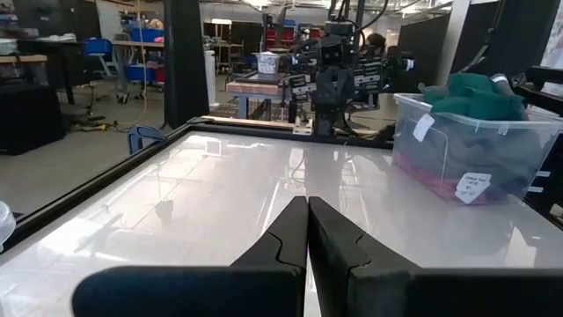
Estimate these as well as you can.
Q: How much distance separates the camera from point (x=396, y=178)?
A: Somewhere near 23.0 inches.
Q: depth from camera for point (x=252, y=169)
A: The depth is 23.0 inches.
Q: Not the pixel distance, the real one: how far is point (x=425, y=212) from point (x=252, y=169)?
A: Straight line: 12.8 inches.
